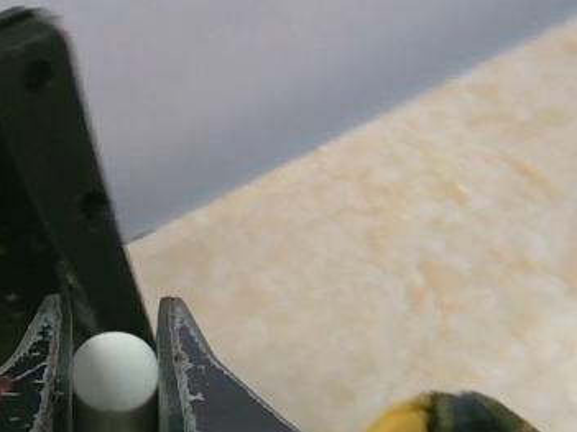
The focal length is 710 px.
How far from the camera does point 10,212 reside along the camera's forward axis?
0.16 meters

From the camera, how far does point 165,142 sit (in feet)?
2.32

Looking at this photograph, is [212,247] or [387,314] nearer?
[387,314]

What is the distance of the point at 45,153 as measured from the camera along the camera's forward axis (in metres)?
0.15

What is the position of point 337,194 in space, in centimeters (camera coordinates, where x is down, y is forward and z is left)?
(-1.8, 63.5, -3.9)

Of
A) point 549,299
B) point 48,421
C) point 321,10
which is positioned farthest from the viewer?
point 321,10

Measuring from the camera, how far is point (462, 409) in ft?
1.25

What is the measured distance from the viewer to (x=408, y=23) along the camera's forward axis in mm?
731

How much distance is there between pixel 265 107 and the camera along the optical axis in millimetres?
725

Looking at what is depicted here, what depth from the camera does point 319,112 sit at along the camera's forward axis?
0.75 metres

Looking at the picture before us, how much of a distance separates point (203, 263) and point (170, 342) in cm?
51.6

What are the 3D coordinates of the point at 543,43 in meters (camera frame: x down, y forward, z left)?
(-0.157, 0.704, -0.226)

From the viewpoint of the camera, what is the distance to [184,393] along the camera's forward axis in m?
0.09

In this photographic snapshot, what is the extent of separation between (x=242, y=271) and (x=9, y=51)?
0.47 meters

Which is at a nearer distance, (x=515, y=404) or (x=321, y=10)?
(x=515, y=404)

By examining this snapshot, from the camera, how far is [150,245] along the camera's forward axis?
2.175 ft

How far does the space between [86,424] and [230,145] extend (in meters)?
0.63

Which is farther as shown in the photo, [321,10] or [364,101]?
[364,101]

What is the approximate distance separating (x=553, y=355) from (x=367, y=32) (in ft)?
1.22

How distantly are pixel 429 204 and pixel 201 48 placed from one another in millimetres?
252

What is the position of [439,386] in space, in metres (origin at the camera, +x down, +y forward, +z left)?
(0.107, 0.473, -0.091)

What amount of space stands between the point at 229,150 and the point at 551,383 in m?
0.39

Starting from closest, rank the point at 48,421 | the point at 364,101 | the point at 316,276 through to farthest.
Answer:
the point at 48,421
the point at 316,276
the point at 364,101
